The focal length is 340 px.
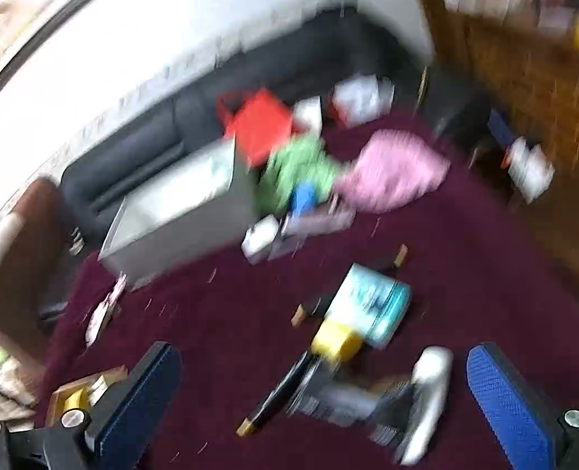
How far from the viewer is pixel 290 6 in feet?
4.603

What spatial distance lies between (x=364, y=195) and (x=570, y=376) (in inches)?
13.35

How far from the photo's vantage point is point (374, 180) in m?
0.459

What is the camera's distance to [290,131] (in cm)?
111.3

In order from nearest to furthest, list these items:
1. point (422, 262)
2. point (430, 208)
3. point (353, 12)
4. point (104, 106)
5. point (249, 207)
point (422, 262), point (430, 208), point (249, 207), point (353, 12), point (104, 106)

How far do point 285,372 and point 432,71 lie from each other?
4.213 ft

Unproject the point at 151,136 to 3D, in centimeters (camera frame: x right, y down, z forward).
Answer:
(-64.4, -45.5, 144.7)

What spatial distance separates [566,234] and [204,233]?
73.0cm

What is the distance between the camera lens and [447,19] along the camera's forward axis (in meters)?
1.026

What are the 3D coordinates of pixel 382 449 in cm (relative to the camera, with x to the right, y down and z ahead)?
(7.9, 19.2, 25.5)

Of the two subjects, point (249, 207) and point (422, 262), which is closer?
point (422, 262)

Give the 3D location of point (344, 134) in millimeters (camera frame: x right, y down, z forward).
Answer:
(103, -194, 632)

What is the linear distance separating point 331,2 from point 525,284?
1625 mm

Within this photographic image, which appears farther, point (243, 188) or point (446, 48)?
point (446, 48)

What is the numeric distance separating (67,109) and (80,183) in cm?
47.8

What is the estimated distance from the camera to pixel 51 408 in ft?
1.391

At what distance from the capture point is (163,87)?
1585 millimetres

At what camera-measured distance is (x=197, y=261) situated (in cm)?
56.0

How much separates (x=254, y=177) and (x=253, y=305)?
287 millimetres

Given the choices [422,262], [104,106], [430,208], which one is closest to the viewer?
[422,262]

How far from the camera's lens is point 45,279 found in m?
1.459

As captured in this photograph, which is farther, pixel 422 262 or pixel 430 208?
pixel 430 208

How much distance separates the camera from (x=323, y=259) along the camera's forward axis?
0.447m
